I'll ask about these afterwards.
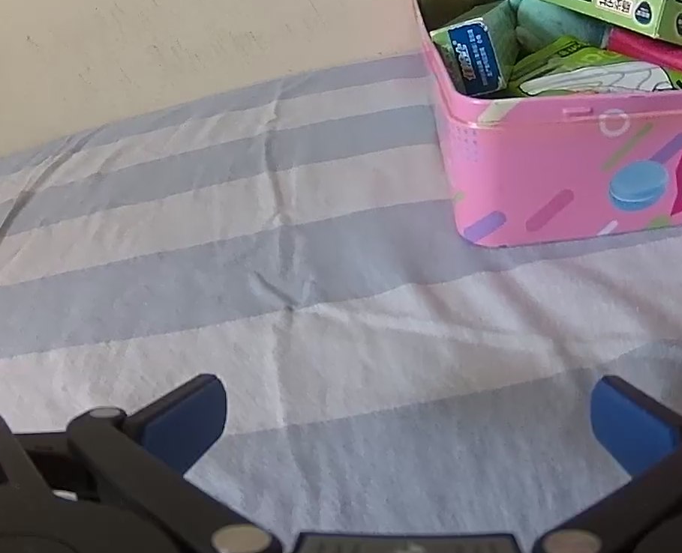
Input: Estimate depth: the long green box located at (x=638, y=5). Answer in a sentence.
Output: The depth is 25.9 centimetres.
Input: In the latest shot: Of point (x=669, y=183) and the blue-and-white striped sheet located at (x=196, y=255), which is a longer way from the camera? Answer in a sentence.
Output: The blue-and-white striped sheet located at (x=196, y=255) is deeper.
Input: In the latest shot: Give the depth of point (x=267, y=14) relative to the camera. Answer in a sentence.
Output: I'd say 45.2 centimetres.
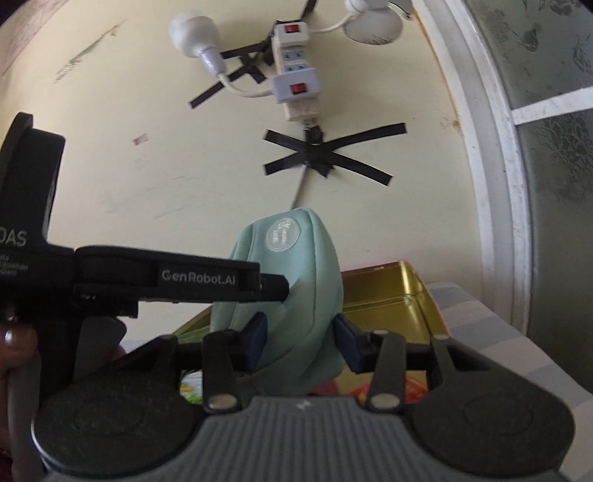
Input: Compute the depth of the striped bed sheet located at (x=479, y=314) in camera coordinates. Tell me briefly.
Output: About 30.2 centimetres from the camera.
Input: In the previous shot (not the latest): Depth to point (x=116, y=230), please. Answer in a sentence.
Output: It's 32.8 centimetres away.
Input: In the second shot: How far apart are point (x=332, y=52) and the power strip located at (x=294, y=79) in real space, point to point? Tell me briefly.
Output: Around 12.0 centimetres.
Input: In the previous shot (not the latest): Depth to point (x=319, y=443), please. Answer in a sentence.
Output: That's 19.3 centimetres.
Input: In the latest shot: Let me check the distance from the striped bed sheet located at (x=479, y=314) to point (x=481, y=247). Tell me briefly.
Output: Approximately 17.2 centimetres.
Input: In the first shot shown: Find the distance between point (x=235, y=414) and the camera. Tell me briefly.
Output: Depth: 20.9 centimetres.
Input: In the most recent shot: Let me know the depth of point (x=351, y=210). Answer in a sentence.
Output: The camera is 42.9 centimetres from point (x=351, y=210).
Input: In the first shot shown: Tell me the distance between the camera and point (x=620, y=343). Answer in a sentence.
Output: The depth is 19.3 centimetres.
